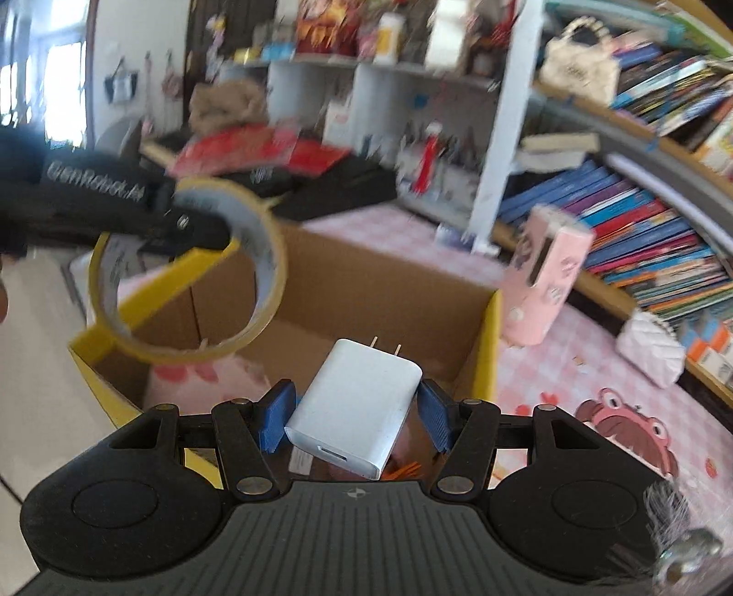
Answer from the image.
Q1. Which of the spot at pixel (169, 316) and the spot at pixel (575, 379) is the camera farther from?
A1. The spot at pixel (575, 379).

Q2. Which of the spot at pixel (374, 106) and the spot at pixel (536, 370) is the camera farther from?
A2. The spot at pixel (374, 106).

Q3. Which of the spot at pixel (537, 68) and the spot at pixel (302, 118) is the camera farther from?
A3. The spot at pixel (302, 118).

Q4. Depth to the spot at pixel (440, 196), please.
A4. 76.5 cm.

